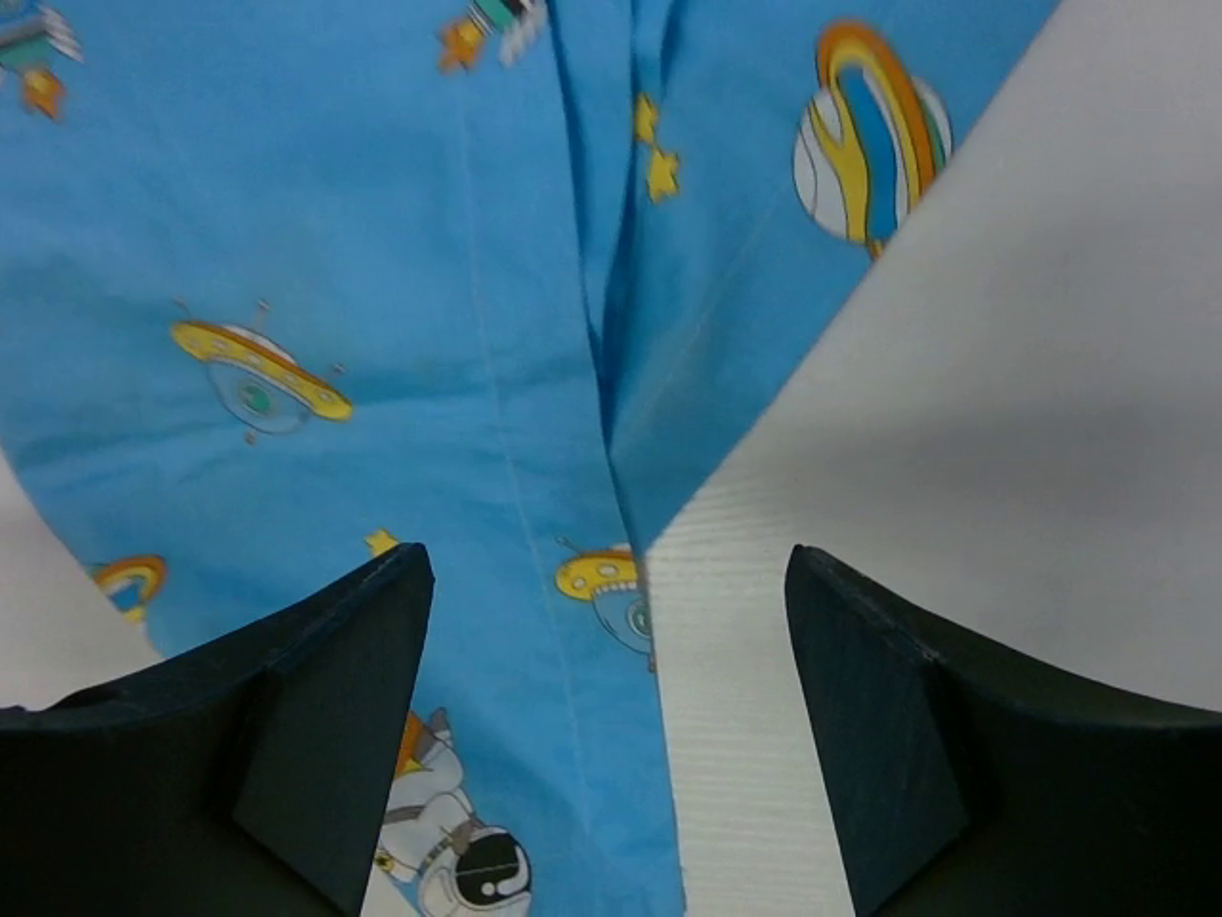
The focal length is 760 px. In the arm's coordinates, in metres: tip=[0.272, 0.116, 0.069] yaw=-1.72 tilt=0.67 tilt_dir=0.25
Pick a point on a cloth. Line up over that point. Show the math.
Cloth: at (346, 251)
Where the gripper would land: (677, 476)
Error right in the picture: about -0.101 m
Error up in the picture: about 0.063 m
Picture right, in the arm's axes = (cos(yaw), sin(yaw)) = (cos(-1.72), sin(-1.72)) = (-0.149, -0.989)
Picture up, in the arm's axes = (-sin(yaw), cos(yaw)) = (0.989, -0.149)
Move = error right * picture right + error up * picture up = -0.101 * (-0.149, -0.989) + 0.063 * (0.989, -0.149) = (0.077, 0.091) m
New position = tip + move = (0.272, 0.116) + (0.077, 0.091) = (0.349, 0.207) m
Length of the move = sqrt(0.077^2 + 0.091^2) = 0.119 m
Lined up already (within 0.02 m)? 0.119 >= 0.02, so no
